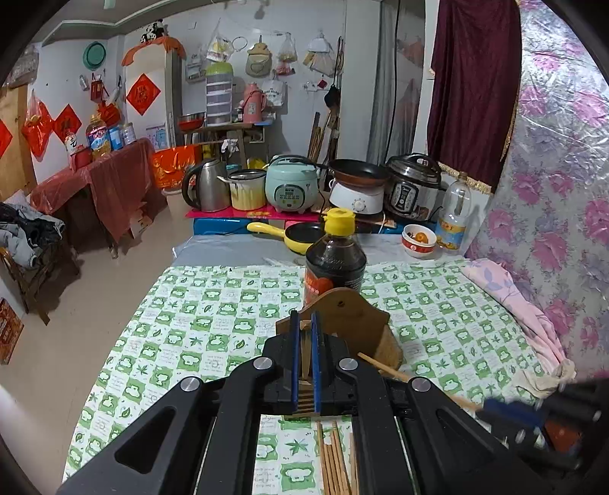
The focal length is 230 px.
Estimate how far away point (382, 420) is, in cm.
5.3
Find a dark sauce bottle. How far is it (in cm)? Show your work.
Location: (335, 260)
Edges: (335, 287), (336, 207)
Span in the image = √((336 − 335)² + (287 − 207)²) = 80 px
Real span ≈ 8.8 cm
Distance = focal length × real span ÷ span in the image = 230 × 8.8 ÷ 80 = 25.3 cm
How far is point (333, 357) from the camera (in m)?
0.086
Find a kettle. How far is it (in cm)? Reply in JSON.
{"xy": [212, 195], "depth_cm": 89.1}
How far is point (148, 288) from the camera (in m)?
1.156
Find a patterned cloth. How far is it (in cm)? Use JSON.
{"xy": [200, 322], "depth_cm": 43.1}
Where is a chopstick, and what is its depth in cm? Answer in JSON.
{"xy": [385, 368], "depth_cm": 24.3}
